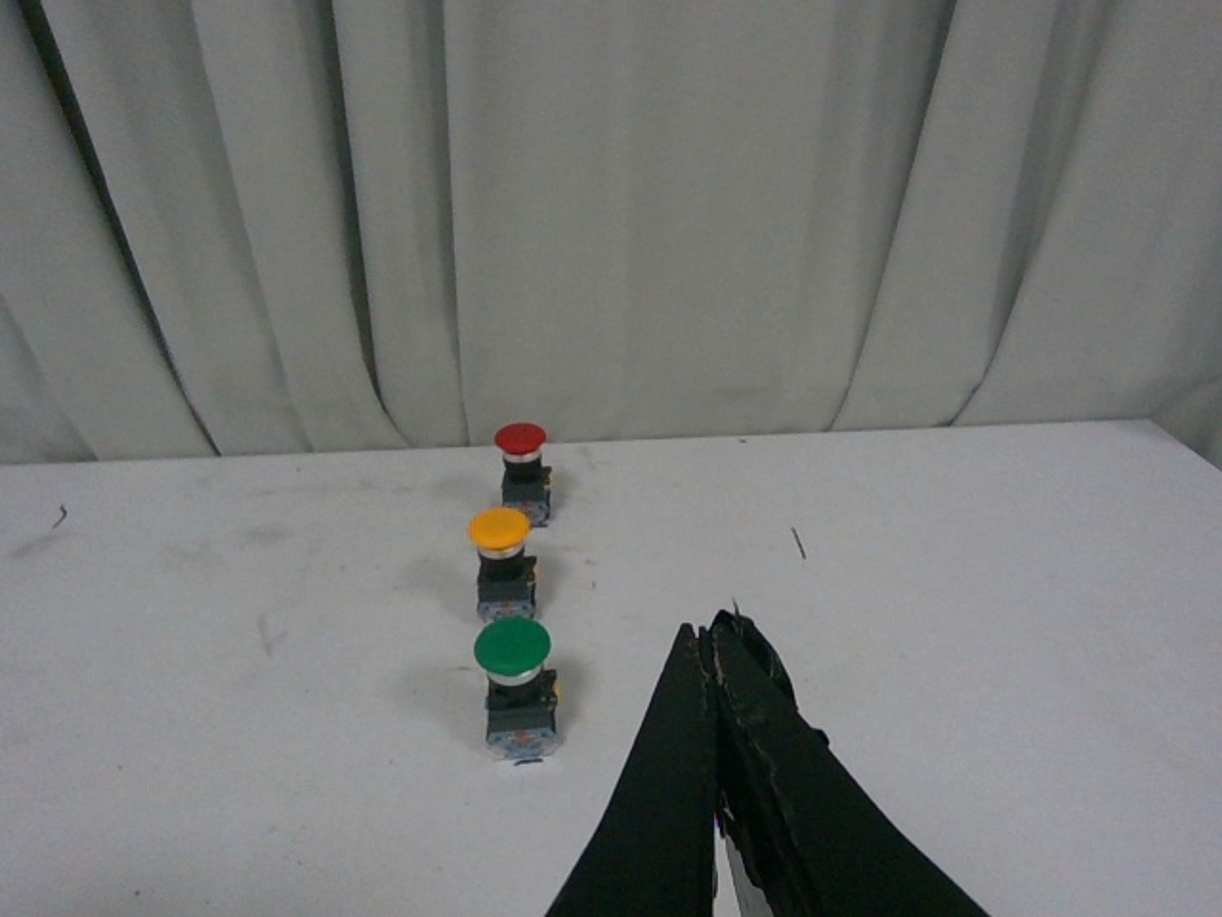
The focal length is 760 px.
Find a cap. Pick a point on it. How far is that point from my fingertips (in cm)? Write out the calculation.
Where the fingertips would meet: pixel (672, 638), depth ≈ 10.0 cm
Cap: pixel (516, 644), depth ≈ 37.7 cm
Ahead = object depth - fingertip depth = 37.7 - 10.0 = 27.7 cm
Right of the fingertips ≈ -5.6 cm
Down from the fingertips ≈ 6.5 cm
Total distance = √(ahead² + right² + down²) = √(27.7² + (-5.6)² + 6.5²) = 29.0 cm
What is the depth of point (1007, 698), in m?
0.443
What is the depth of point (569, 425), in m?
0.686
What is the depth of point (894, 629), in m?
0.493
